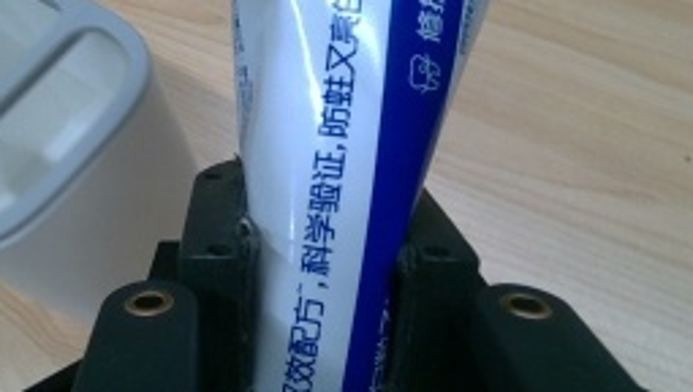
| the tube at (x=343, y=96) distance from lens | 73 mm |
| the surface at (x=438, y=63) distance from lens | 73 mm |
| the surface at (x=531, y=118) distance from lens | 267 mm |
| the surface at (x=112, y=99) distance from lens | 141 mm |
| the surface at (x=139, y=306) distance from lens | 71 mm |
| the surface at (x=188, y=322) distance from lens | 67 mm |
